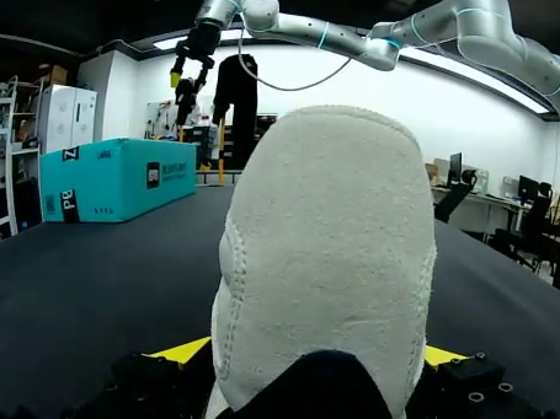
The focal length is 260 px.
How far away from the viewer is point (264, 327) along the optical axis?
58 mm

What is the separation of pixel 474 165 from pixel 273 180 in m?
4.204

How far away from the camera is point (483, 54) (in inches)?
12.20

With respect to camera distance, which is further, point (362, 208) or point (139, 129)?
point (139, 129)

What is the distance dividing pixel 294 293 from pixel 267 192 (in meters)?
0.025

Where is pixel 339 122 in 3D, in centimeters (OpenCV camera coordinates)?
(1.5, -2.3, 6.3)

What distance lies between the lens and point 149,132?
3.282m

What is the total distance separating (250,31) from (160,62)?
11.410 ft

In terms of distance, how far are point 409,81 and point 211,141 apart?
2695 mm

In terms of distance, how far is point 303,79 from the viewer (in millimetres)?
3040

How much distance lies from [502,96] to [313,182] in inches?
190.97

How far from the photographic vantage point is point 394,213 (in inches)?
2.30

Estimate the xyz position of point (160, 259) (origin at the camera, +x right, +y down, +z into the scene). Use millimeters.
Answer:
(-138, 53, 273)

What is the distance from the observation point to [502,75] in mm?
2291

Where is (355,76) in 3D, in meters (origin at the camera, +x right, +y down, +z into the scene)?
(0.918, -1.781, 3.004)

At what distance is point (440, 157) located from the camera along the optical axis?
3.087m

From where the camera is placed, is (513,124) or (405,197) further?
(513,124)

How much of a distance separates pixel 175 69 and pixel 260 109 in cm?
275.8

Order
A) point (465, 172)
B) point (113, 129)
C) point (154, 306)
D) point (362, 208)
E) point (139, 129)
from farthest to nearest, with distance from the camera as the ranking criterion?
point (139, 129), point (113, 129), point (465, 172), point (154, 306), point (362, 208)

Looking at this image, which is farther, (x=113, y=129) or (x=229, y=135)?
(x=113, y=129)

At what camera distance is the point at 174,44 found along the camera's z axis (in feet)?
8.850

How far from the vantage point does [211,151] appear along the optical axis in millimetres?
2875

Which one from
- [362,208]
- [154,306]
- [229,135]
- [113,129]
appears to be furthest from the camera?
[113,129]
